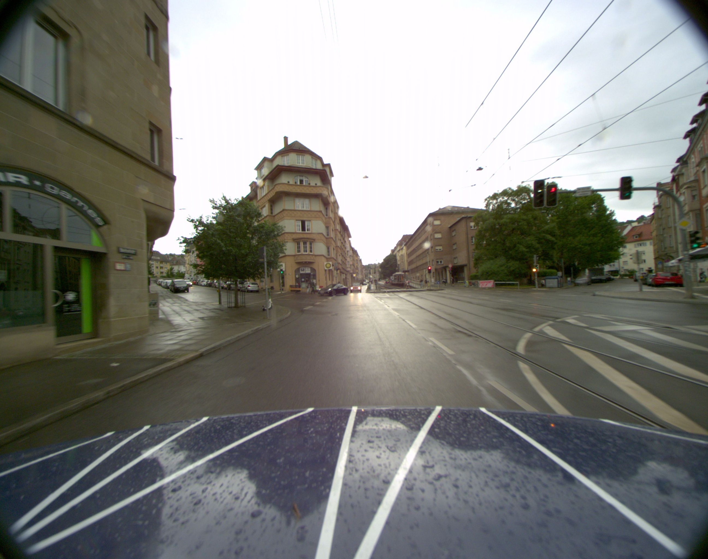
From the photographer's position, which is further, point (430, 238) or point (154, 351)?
point (430, 238)

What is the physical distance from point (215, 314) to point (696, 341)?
53.3 ft

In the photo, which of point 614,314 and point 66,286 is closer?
point 66,286

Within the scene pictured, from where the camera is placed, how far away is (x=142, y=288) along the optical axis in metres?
7.28

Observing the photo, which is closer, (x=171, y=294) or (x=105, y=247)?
(x=105, y=247)

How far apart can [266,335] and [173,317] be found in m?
6.79

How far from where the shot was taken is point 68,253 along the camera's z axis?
18.1 ft

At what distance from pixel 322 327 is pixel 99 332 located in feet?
19.6

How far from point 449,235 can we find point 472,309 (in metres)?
55.0

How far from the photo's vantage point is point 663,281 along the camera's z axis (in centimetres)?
2351

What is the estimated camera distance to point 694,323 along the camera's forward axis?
7403 millimetres

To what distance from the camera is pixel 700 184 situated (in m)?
25.5

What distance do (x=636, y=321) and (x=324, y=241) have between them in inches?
1294

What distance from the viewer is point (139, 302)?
7.14m

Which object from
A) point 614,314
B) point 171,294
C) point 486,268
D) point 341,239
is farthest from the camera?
point 341,239

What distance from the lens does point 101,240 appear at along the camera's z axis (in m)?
6.23

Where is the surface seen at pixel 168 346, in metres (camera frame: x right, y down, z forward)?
(-4.82, 1.65, 6.43)

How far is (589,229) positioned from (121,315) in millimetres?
80261

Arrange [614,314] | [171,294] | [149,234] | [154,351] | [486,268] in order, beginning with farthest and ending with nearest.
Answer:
[486,268] > [171,294] > [614,314] > [149,234] > [154,351]

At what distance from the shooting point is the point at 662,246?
52766 millimetres

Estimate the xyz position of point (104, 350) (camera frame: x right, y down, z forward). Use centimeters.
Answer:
(-617, 168, 611)

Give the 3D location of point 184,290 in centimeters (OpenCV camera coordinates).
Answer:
(-2406, 117, 3496)

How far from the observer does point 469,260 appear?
53334 millimetres
